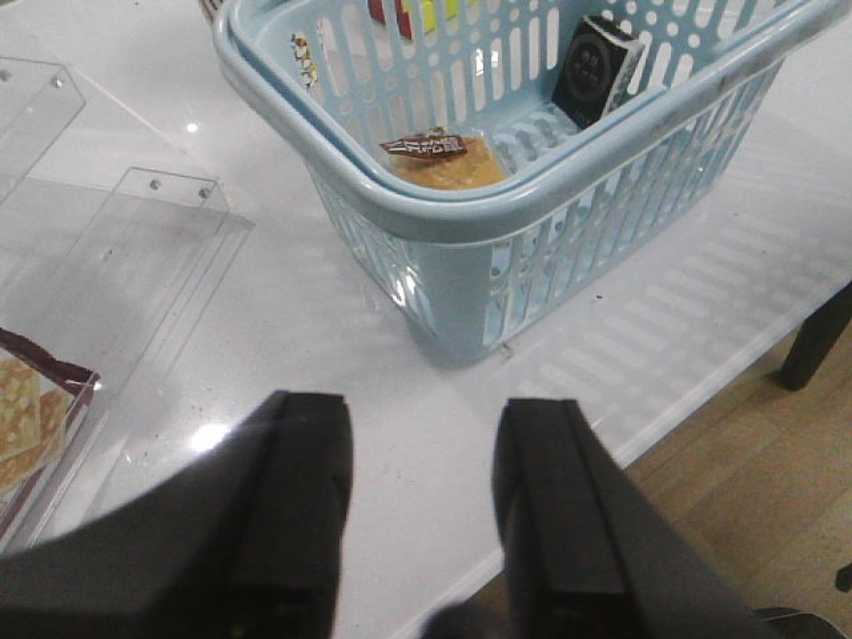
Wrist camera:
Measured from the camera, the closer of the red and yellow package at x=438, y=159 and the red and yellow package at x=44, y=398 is the red and yellow package at x=44, y=398.
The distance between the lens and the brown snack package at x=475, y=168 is 45.6 centimeters.
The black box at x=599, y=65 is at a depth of 48.5 centimeters.
